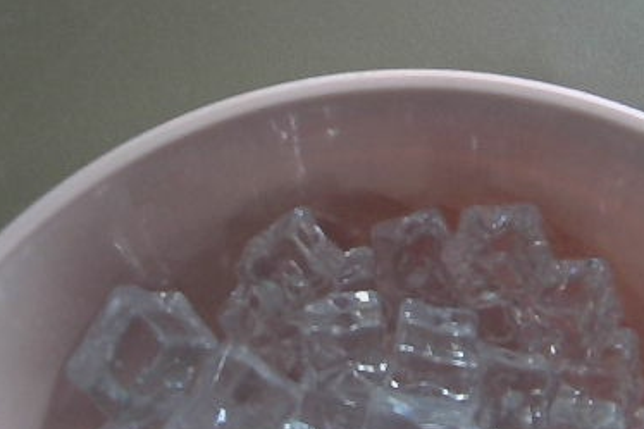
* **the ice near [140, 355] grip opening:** 2.7cm
